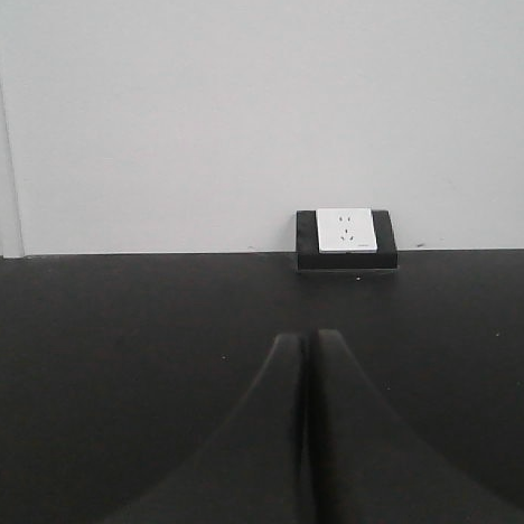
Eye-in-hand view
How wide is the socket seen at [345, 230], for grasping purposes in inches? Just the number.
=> 3.3
